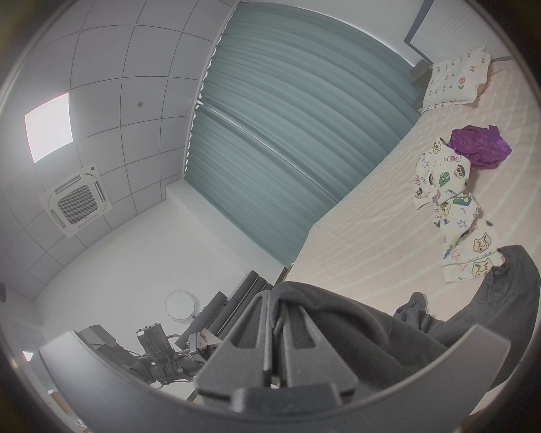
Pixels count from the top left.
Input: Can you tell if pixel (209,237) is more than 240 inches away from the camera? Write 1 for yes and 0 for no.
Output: 0
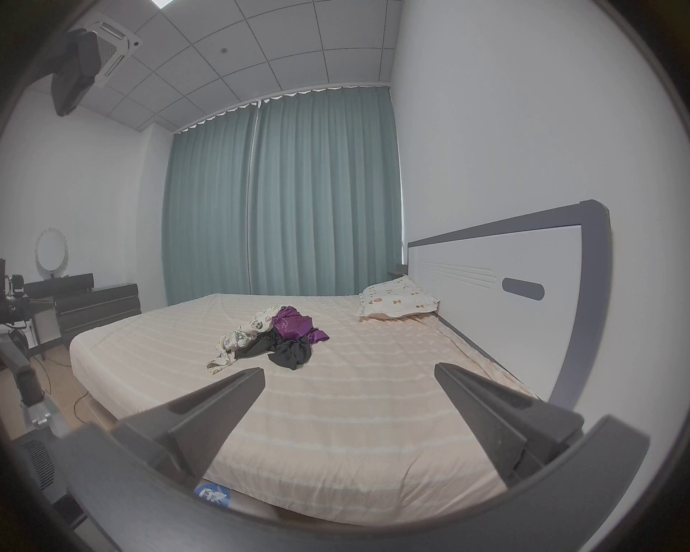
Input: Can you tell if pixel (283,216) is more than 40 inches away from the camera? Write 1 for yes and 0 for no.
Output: 1
